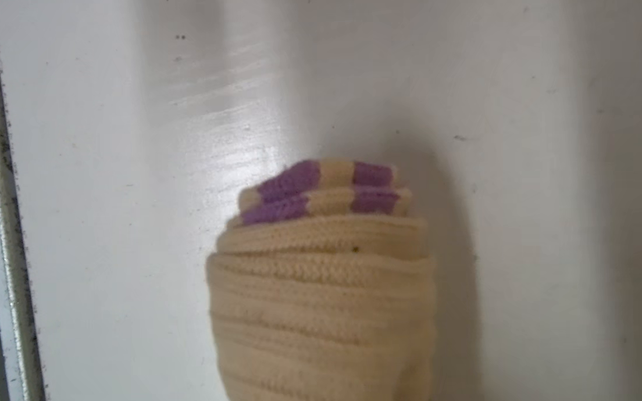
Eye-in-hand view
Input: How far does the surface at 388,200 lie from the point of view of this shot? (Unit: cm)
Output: About 8.6 centimetres from the camera.
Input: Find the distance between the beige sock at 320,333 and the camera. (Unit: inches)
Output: I'd estimate 2.7 inches.
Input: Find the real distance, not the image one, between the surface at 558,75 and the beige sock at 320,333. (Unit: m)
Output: Straight line: 0.091 metres.
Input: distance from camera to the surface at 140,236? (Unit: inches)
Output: Looks like 5.4 inches.
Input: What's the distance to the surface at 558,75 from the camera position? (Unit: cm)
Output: That's 10.7 centimetres.
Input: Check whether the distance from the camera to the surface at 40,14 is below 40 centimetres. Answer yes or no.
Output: Yes.
